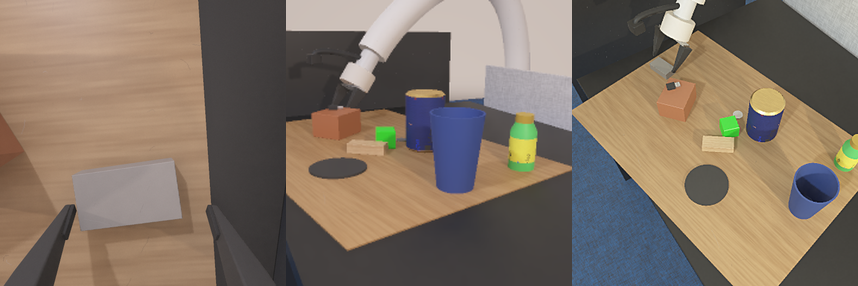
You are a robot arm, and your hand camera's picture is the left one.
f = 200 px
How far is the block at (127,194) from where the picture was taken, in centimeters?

11.9 centimeters

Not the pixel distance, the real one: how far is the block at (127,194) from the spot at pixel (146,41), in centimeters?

10.1 centimeters

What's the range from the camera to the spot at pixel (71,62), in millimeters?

137 millimeters

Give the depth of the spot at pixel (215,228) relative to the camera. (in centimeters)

11.1 centimeters

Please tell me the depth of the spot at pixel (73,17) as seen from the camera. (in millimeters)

135 millimeters

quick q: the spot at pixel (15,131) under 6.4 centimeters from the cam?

no

